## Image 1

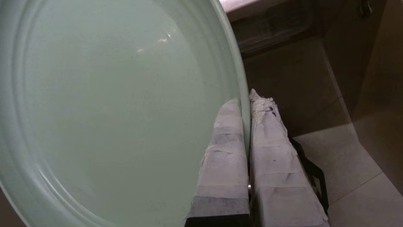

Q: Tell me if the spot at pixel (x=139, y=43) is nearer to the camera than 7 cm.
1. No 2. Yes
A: 1.
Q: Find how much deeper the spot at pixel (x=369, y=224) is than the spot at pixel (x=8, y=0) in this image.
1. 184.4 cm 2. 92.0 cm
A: 2.
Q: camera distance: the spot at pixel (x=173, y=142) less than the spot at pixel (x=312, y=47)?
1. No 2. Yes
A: 2.
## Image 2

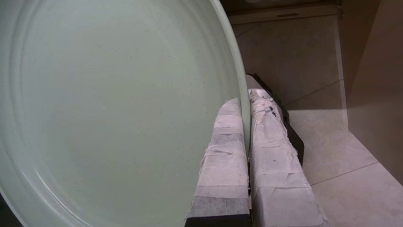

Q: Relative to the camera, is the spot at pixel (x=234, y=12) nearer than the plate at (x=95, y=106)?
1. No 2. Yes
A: 1.
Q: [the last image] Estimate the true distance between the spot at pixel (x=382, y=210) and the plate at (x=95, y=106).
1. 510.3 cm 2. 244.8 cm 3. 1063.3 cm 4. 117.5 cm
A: 4.
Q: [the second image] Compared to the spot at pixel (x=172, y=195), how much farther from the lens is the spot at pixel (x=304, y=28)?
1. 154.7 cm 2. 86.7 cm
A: 2.
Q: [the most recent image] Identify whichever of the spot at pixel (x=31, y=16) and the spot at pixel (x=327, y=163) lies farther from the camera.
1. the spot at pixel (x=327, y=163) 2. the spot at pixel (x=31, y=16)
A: 1.
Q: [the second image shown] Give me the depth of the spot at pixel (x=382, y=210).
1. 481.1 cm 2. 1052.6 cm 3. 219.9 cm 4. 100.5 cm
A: 4.
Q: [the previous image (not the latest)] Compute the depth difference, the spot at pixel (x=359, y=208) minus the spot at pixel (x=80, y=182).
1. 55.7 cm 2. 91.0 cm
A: 2.
